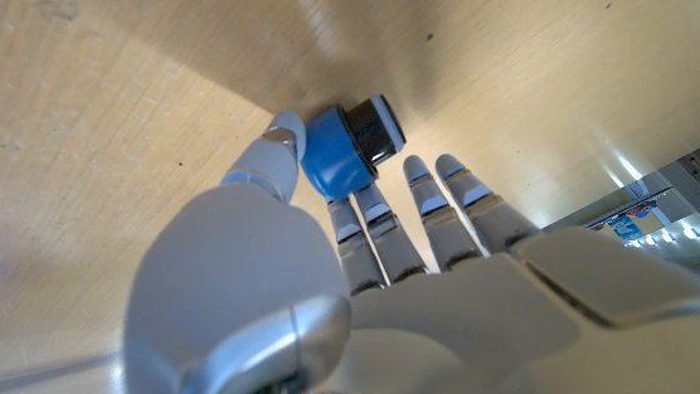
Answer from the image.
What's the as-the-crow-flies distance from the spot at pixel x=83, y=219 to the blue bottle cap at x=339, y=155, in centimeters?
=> Somewhere around 14.7 cm.
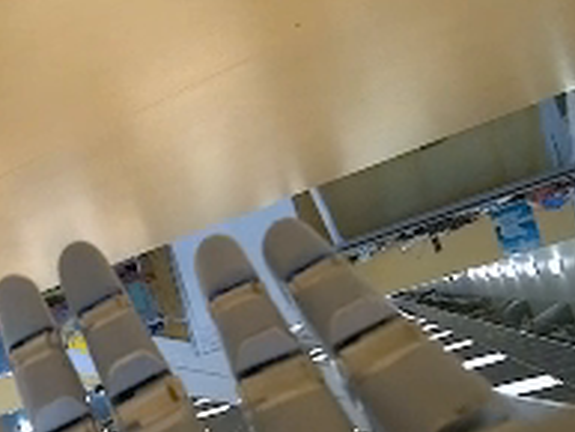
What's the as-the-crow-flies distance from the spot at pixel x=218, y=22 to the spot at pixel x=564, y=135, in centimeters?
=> Somewhere around 600.7 cm.
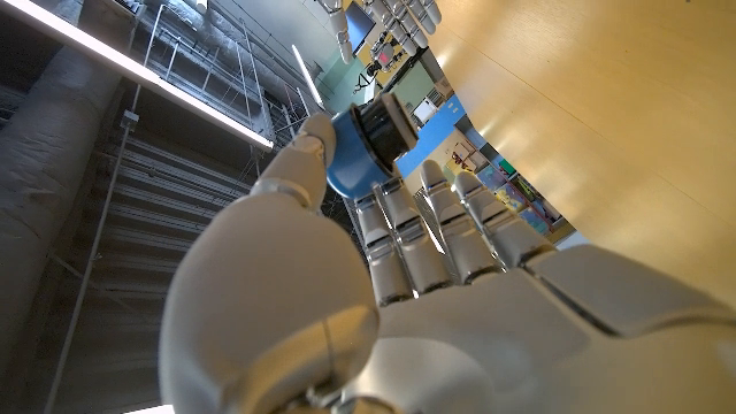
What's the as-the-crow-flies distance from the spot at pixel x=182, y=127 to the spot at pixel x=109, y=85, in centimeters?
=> Somewhere around 79.9 cm.
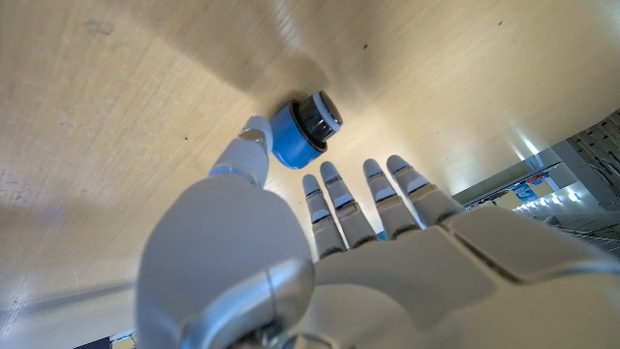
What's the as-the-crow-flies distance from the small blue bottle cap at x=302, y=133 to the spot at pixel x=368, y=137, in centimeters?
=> Somewhere around 13.9 cm.
